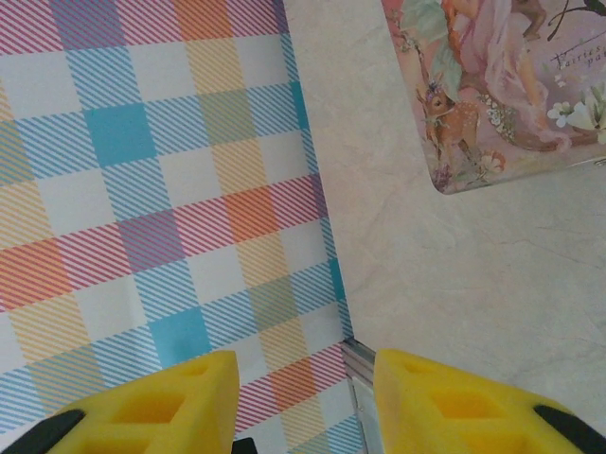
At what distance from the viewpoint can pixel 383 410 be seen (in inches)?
3.30

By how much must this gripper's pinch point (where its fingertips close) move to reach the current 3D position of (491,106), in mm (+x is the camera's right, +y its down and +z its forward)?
(121, -113, 142)

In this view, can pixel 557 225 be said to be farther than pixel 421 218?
No

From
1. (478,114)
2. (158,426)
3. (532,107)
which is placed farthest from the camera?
(478,114)

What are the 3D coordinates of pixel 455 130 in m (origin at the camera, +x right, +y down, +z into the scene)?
(0.112, -0.070, 0.263)

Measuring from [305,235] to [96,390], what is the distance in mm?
437

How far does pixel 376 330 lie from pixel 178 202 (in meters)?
0.393

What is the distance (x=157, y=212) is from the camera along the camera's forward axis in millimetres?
609

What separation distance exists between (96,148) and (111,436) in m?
0.603

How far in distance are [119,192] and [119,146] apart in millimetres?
73

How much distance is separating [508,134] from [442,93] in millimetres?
59

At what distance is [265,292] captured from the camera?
69.5 cm

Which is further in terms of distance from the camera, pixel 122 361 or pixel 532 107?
pixel 122 361

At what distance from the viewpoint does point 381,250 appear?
0.542m

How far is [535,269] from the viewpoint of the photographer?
33.1 centimetres

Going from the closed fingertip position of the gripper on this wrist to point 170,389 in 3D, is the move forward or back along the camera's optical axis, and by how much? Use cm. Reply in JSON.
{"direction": "back", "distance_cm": 2.2}

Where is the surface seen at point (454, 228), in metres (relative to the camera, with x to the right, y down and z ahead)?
(0.170, 0.000, 0.404)

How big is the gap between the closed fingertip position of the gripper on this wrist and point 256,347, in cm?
63.5

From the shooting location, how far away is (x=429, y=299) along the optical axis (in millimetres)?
474

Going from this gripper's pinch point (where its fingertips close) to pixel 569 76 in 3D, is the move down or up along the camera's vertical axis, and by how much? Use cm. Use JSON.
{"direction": "up", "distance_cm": 11.4}

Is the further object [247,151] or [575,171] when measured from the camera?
[247,151]

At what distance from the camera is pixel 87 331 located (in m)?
0.578

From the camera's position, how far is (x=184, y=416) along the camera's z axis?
61mm

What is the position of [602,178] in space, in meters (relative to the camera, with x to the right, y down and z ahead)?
(0.218, -0.036, 0.264)

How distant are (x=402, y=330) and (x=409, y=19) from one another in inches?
16.42

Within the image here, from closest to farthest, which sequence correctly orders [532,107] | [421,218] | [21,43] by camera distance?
[532,107]
[421,218]
[21,43]

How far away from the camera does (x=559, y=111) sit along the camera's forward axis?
7.89 inches
